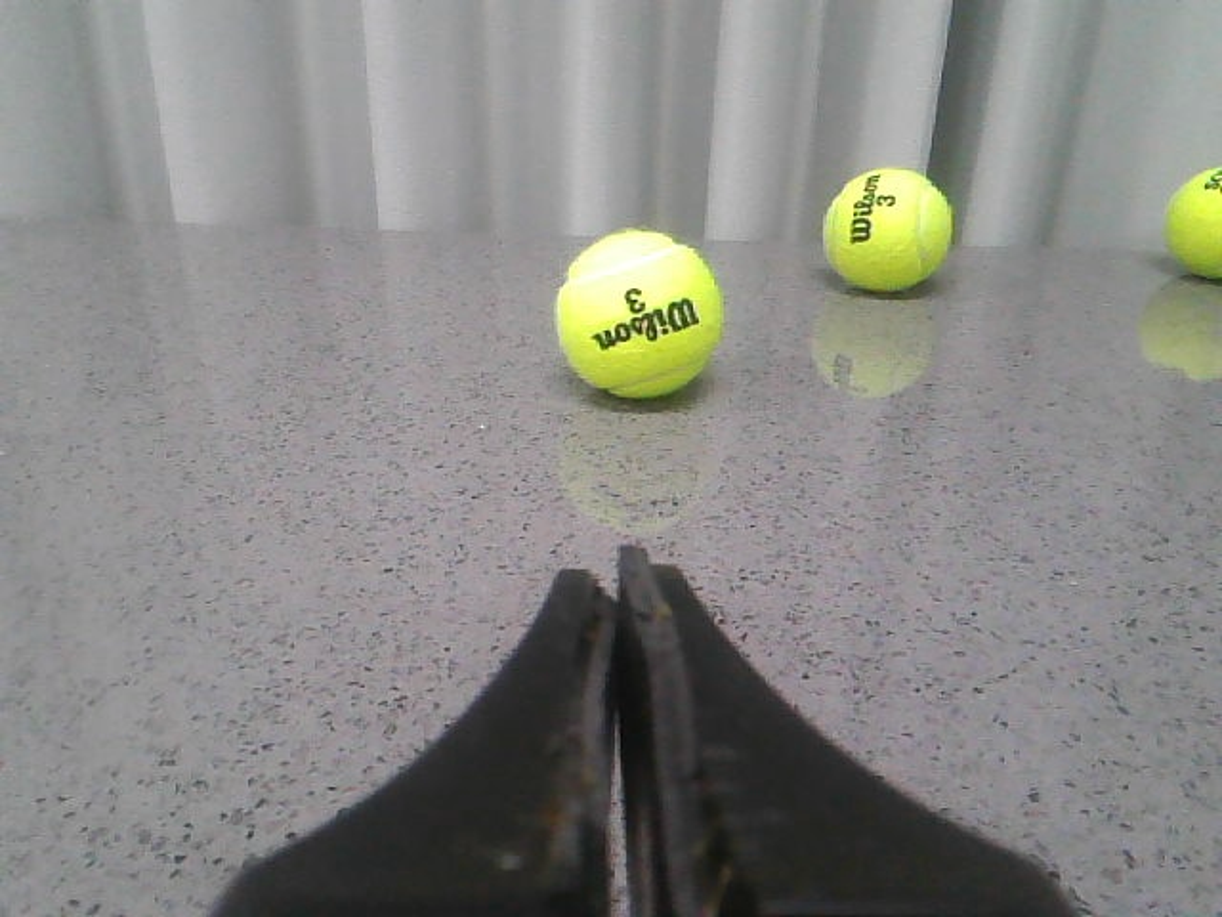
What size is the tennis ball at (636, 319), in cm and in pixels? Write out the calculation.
True size: about 6.5 cm
Endpoints: (607, 389), (672, 238)
Size in pixels = sqrt((672 - 607)^2 + (389 - 238)^2) = 164 px
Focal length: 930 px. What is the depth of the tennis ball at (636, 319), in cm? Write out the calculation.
Distance from the camera = focal length * true size / size in pixels = 930 * 6.5 / 164 = 36.9 cm
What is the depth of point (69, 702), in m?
0.226
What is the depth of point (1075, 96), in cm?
63.1
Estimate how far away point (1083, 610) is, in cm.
26.2
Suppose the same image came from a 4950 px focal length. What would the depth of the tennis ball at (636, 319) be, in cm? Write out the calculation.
Distance from the camera = focal length * true size / size in pixels = 4950 * 6.5 / 164 = 196.2 cm
